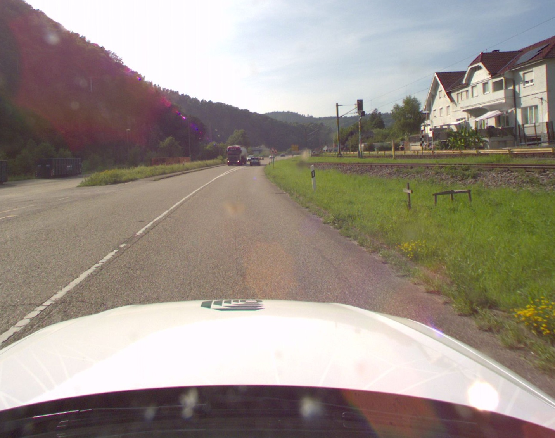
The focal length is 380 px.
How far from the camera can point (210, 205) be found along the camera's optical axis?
12.4 m

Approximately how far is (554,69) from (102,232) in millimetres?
45181

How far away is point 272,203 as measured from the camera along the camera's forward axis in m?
12.8

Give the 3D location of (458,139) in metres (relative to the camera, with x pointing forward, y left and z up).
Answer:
(48.21, -21.63, 9.81)

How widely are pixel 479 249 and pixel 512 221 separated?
2072 millimetres

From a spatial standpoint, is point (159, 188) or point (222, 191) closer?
point (222, 191)

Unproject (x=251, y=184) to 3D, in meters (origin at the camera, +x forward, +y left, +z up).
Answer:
(22.11, 1.64, 2.02)

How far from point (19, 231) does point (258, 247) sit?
5.49 metres

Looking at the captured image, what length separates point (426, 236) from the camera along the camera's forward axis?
645cm

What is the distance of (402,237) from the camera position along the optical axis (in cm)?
652

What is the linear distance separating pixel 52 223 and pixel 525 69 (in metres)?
47.6

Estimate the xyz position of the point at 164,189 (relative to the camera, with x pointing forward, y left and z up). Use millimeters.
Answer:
(18411, 5776, 1427)

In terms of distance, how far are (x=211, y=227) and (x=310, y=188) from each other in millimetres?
7076

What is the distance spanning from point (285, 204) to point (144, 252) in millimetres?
6797

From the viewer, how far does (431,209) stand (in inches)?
356

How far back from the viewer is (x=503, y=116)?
150 feet

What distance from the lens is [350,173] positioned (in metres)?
22.2

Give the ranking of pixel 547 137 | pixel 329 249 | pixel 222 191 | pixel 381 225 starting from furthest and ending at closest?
1. pixel 547 137
2. pixel 222 191
3. pixel 381 225
4. pixel 329 249

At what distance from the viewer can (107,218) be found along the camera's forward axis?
9657mm

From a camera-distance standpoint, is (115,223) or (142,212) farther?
(142,212)

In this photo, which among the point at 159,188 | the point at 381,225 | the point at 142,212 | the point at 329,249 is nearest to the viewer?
the point at 329,249

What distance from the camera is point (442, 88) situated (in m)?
58.8

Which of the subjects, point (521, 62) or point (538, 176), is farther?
point (521, 62)
